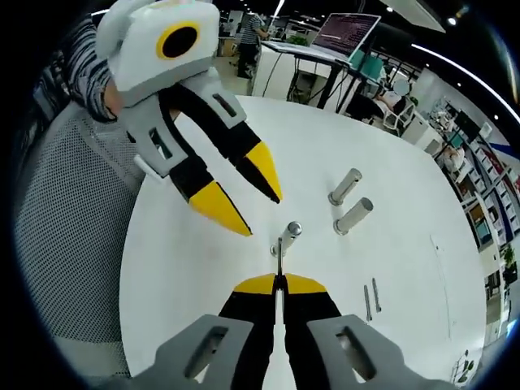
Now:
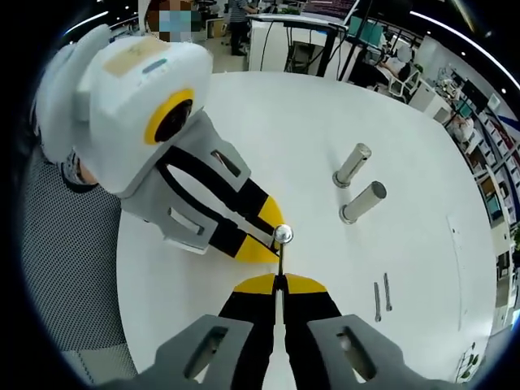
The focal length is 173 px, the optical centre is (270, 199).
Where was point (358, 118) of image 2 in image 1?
[352, 148]
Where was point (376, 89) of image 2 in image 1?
[371, 122]
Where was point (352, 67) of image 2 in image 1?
[350, 99]
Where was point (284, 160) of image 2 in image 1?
[288, 179]
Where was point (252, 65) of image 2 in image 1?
[256, 90]
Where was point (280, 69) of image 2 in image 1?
[282, 98]
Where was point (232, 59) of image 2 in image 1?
[238, 81]
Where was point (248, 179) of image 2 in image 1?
moved
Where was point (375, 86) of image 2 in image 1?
[370, 119]
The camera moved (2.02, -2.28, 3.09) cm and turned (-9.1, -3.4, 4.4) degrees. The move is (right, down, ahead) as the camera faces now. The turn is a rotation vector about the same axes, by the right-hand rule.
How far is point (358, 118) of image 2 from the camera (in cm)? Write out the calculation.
Same point in image 1: (352, 148)
Lens distortion: too large to triangulate
Estimated depth ≈ 29.9 cm
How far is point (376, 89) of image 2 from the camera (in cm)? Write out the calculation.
Same point in image 1: (371, 122)
Lens distortion: too large to triangulate
Estimated depth ≈ 165.1 cm
